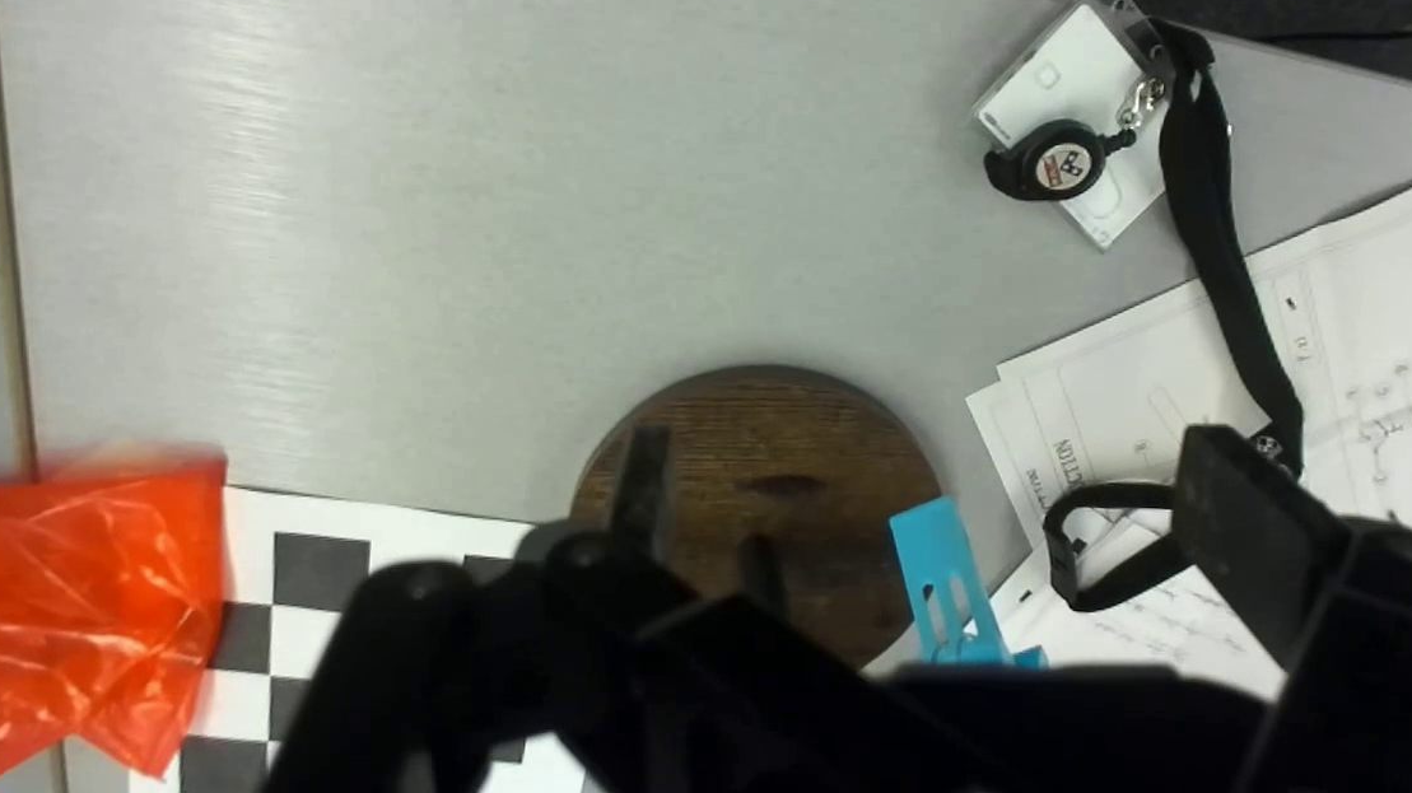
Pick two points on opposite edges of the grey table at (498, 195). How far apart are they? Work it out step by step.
True size ≈ 46.0 cm
Endpoints: (9, 135), (1183, 279)
Size in pixels = √((1183 - 9)² + (279 - 135)²) = 1183 px
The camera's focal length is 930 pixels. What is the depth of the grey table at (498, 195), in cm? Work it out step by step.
Depth = focal length × true size / size in pixels = 930 × 46.0 / 1183 = 36.2 cm
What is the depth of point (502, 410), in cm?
39.3
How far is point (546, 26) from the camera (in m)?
0.337
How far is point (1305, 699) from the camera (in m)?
0.082
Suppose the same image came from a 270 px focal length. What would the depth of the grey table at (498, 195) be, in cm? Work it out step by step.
Depth = focal length × true size / size in pixels = 270 × 46.0 / 1183 = 10.5 cm
